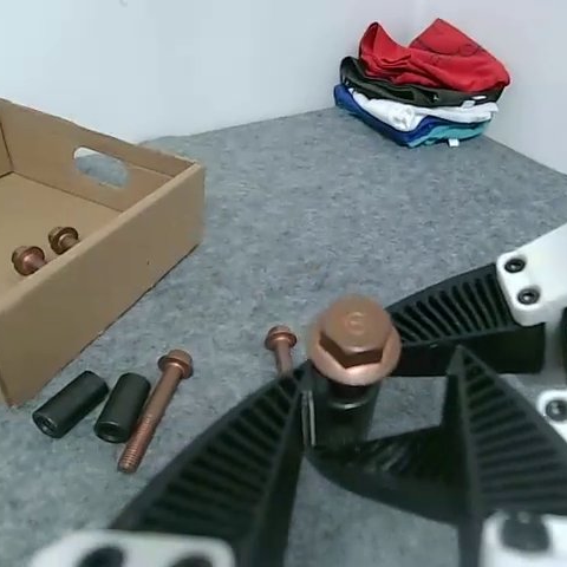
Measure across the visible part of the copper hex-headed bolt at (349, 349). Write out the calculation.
Actual size: about 2.1 cm
Edges: (324, 375), (386, 312)
Apparent size = sqrt((386 - 324)^2 + (375 - 312)^2) = 88 px
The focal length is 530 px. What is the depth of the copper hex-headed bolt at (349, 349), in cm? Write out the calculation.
Depth = focal length * actual size / apparent size = 530 * 2.1 / 88 = 12.6 cm
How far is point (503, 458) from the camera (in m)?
0.09
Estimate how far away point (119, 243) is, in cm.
32.2
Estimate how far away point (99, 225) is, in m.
0.42
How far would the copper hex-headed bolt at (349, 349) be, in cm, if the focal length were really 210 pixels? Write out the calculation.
Depth = focal length * actual size / apparent size = 210 * 2.1 / 88 = 5.0 cm
